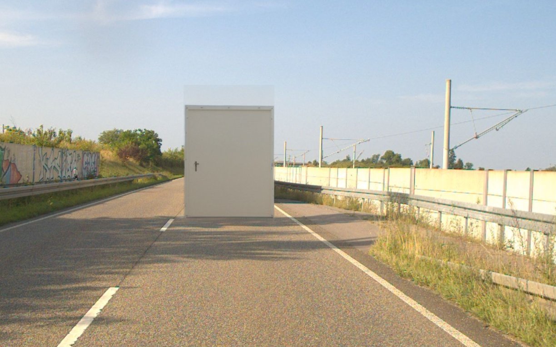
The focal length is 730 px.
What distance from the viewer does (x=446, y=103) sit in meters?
39.0

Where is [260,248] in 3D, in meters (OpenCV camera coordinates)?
(-0.31, 1.30, 13.39)

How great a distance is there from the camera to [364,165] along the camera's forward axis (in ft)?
194

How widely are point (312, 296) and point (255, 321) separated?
1.52 metres

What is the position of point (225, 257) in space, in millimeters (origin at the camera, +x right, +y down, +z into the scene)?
(-856, 1309, 11984)

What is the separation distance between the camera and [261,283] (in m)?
9.43

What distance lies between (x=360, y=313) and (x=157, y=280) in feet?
9.79

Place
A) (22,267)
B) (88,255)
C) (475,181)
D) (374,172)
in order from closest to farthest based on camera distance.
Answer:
1. (22,267)
2. (88,255)
3. (475,181)
4. (374,172)

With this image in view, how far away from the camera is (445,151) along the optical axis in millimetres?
39059

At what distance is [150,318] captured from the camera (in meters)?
7.25

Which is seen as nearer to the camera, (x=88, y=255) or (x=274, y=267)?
(x=274, y=267)

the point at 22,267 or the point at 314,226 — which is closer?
the point at 22,267

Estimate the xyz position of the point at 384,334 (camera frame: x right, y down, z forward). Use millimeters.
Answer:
(956, 1382, 6675)

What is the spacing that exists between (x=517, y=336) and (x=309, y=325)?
1.88 meters

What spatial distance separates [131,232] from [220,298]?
25.5 feet

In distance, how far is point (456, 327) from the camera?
279 inches

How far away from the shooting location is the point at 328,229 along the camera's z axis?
17.4 m

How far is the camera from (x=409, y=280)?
10.0 meters

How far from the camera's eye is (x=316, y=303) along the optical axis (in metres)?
8.23

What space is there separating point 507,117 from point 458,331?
34.3 metres

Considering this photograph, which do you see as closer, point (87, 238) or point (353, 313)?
point (353, 313)

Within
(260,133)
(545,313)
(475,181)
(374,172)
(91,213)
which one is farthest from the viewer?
(374,172)

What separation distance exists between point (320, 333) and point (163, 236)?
902cm
